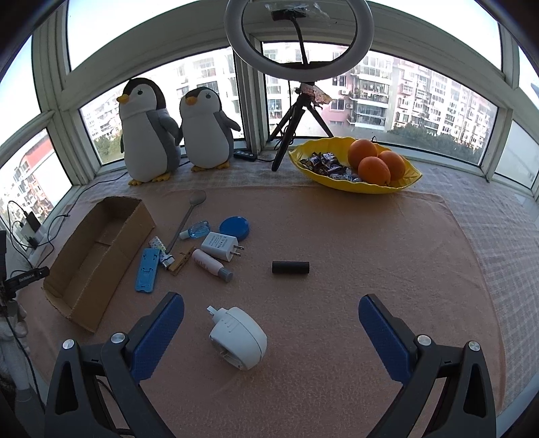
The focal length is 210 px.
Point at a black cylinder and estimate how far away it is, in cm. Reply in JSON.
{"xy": [290, 267], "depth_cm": 28.1}
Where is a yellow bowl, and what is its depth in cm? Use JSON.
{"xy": [400, 187], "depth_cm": 35.4}
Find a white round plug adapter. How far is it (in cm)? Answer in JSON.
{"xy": [239, 339], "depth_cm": 18.1}
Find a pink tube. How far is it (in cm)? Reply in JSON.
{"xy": [212, 264], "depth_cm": 28.6}
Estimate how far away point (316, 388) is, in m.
0.181
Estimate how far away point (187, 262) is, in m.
0.311
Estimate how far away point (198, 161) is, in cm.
48.2
